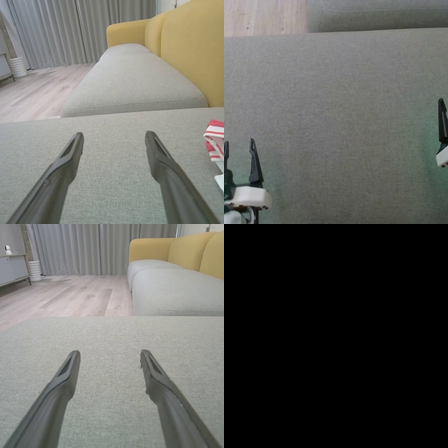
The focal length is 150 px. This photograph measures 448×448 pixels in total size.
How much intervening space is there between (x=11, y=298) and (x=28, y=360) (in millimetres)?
2119

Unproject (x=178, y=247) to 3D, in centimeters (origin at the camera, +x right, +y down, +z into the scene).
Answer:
(86.1, -115.4, 200.8)

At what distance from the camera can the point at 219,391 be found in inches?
7.19

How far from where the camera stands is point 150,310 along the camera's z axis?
65.6cm

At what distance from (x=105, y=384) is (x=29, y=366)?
129mm

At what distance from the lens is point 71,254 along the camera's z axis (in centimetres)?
338.5

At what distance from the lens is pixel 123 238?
3.158 metres

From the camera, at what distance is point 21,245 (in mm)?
2766

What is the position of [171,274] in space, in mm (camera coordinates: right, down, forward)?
(407, -421, 1061)

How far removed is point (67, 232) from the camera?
3.181 meters

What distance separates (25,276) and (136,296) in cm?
225.5

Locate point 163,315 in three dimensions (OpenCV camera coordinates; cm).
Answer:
(19.7, -8.1, 59.2)

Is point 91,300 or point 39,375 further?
point 91,300

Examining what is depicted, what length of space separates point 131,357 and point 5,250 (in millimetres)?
2953

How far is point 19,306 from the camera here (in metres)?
1.671

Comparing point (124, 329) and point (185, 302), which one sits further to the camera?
point (185, 302)

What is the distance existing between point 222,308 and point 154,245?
7.538ft

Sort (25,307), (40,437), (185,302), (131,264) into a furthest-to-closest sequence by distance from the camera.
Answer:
(131,264), (25,307), (185,302), (40,437)

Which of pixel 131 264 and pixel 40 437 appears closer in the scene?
pixel 40 437

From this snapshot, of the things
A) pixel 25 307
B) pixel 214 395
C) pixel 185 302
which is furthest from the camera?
pixel 25 307

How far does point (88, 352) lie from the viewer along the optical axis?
26.1 cm

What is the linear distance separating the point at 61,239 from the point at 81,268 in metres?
0.684

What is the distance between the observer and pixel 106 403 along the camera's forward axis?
17.5 centimetres
